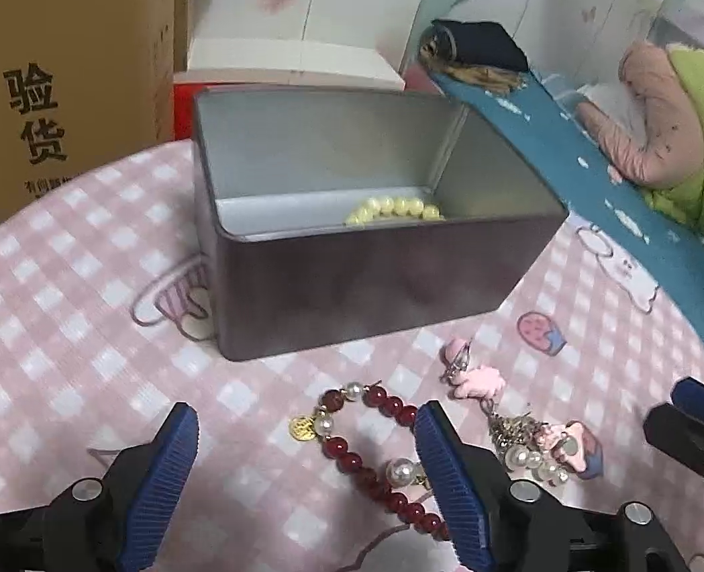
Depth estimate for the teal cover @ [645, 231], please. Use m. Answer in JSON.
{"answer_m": 0.971}
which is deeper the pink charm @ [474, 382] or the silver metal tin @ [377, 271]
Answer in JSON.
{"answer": "pink charm"}
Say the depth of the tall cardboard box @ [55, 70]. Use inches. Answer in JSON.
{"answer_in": 20.1}
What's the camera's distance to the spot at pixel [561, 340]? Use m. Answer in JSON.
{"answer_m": 0.209}
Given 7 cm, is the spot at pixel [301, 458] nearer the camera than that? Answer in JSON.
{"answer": false}
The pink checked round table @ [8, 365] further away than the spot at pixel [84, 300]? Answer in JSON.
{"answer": false}
